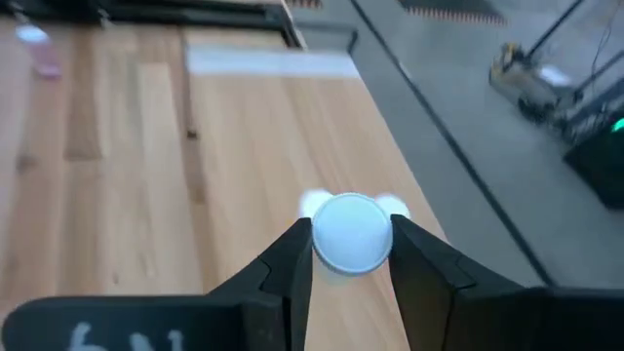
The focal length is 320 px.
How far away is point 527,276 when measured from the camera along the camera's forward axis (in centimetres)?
155.1

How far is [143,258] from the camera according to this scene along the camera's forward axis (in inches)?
13.30

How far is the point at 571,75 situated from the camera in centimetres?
292.7

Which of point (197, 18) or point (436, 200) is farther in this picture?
point (436, 200)

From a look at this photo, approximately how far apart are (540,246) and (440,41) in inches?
76.15

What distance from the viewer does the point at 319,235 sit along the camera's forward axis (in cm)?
10.2

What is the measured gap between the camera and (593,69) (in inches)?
110.39

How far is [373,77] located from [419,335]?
227.3 cm

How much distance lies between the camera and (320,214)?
0.104m

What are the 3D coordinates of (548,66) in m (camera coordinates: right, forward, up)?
(2.118, 2.854, 1.010)

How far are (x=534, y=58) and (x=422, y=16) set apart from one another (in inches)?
42.52

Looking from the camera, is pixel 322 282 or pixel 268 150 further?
pixel 268 150

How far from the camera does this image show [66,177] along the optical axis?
36.2 centimetres

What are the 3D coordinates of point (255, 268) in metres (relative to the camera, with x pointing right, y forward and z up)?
(-0.013, 0.069, -0.020)

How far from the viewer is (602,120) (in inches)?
91.20

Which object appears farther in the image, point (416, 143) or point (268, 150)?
point (416, 143)

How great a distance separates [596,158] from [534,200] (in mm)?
690

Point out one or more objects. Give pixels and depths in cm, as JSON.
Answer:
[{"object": "white cap", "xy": [336, 255], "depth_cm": 10.0}, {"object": "white-capped bottle", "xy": [351, 234], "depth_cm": 10.2}]
